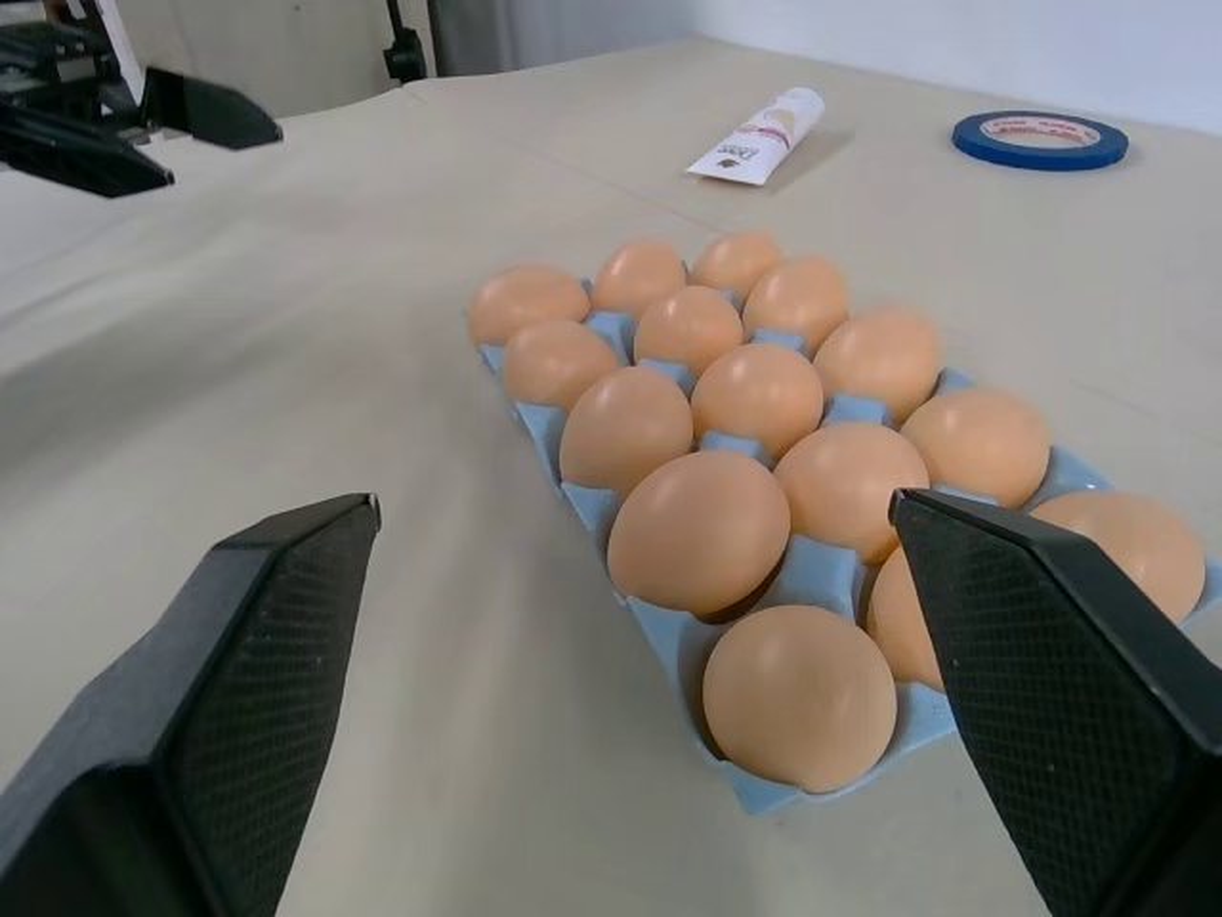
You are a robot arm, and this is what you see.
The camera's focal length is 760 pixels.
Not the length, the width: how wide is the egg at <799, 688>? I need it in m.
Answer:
roughly 0.041 metres
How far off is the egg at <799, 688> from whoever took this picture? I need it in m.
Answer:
roughly 0.160 metres
